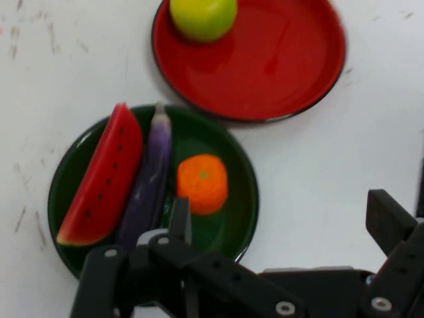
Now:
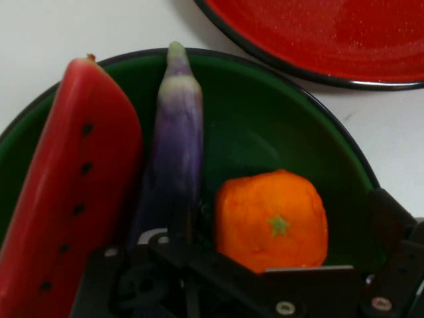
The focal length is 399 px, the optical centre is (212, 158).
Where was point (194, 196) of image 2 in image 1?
[168, 167]
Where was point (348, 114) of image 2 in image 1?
[243, 137]
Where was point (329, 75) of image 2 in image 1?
[231, 117]
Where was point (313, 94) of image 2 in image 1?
[225, 127]
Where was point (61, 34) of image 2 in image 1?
[104, 99]
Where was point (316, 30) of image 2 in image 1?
[228, 99]
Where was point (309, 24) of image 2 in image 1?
[225, 96]
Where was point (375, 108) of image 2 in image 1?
[256, 135]
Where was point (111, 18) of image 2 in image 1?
[129, 92]
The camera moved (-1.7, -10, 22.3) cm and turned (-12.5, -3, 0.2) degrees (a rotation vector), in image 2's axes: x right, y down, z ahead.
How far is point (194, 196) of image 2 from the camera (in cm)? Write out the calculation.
Same point in image 1: (168, 167)
Lens distortion: small
With the camera's turn undone = (168, 167) rotated by (12.5, 3, -0.2) degrees = (188, 79)
Parallax in y = 79 - 196 = -117 px
Pixels from centre = 79 - 158 = -79 px
Depth = (focal length · move down - pixels from centre · move ahead) / parallax = (399 · (-10) - (-79) · 22.3) / (-117) = (-3990 - (-1761.7)) / (-117) = -2228.3 / (-117) = 19.0 cm
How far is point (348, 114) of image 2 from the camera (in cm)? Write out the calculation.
Same point in image 1: (243, 137)
Lens distortion: small
With the camera's turn undone = (243, 137) rotated by (12.5, 3, -0.2) degrees = (265, 47)
Parallax in x = 265 - 348 = -83 px
Pixels from centre = 265 - 212 = 53 px
Depth = (focal length · move right - pixels from centre · move ahead) / parallax = (399 · (-1.7) - 53 · 22.3) / (-83) = (-678.3 - 1181.9) / (-83) = -1860.2 / (-83) = 22.4 cm
